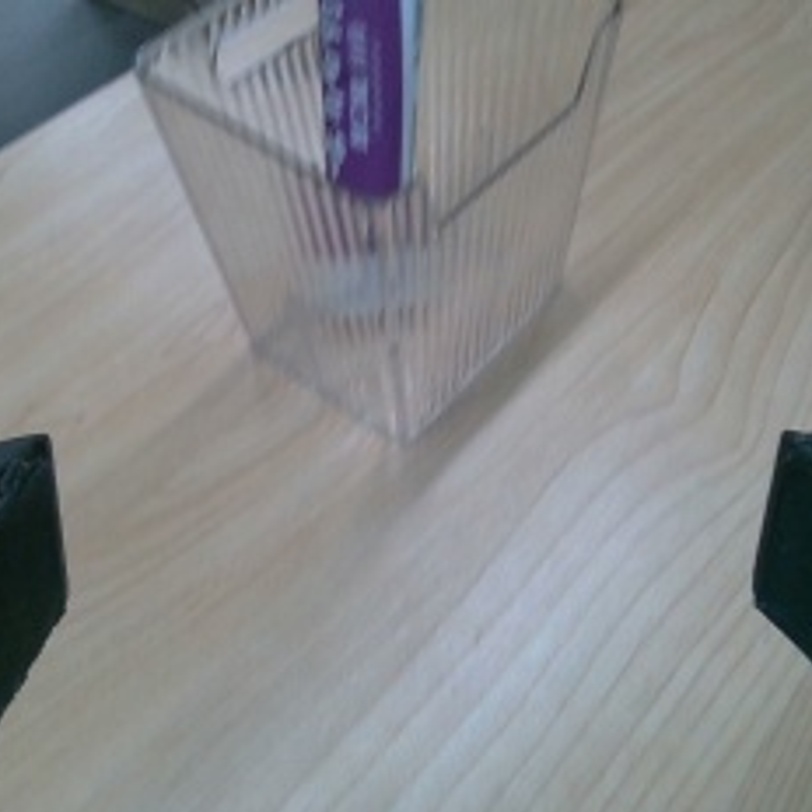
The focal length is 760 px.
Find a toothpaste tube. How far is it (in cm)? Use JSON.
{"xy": [365, 99], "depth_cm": 23.7}
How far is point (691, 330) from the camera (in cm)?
26.9
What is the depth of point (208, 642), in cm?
22.9
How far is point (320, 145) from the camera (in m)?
0.272
